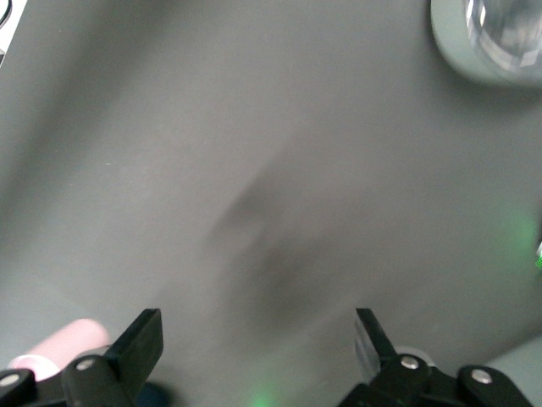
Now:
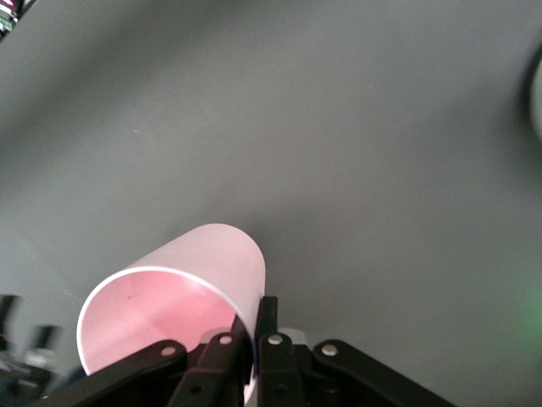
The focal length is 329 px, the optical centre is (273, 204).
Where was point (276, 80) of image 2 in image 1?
[205, 87]
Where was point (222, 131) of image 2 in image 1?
[173, 144]
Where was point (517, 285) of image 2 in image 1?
[480, 219]
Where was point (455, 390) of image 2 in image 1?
[455, 331]
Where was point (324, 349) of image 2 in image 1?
on the gripper
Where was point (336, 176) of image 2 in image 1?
[283, 159]
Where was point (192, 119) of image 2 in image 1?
[146, 140]
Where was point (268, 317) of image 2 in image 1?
on the gripper
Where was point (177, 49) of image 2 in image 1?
[115, 83]
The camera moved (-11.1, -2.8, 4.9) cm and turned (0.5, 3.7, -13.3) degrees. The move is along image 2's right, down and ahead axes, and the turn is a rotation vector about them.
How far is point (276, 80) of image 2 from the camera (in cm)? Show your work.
Same point in image 1: (205, 87)
Lens distortion: small
Corrected for the turn = (205, 87) rotated by (-0.5, -3.7, 13.3) degrees = (212, 74)
Parallax in x = 212 - 276 = -64 px
Pixels from centre = 212 - 273 = -61 px
Depth = (focal length * move right - pixels from centre * move ahead) / parallax = (329 * (-11.1) - (-61) * 4.9) / (-64) = (-3651.9 - (-298.9)) / (-64) = -3353 / (-64) = 52.4 cm
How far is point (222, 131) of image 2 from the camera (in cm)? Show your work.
Same point in image 1: (173, 144)
Lens distortion: small
Corrected for the turn = (173, 144) rotated by (-0.5, -3.7, 13.3) degrees = (166, 121)
Parallax in x = 166 - 222 = -56 px
Pixels from centre = 166 - 273 = -107 px
Depth = (focal length * move right - pixels from centre * move ahead) / parallax = (329 * (-11.1) - (-107) * 4.9) / (-56) = (-3651.9 - (-524.3)) / (-56) = -3127.6 / (-56) = 55.9 cm
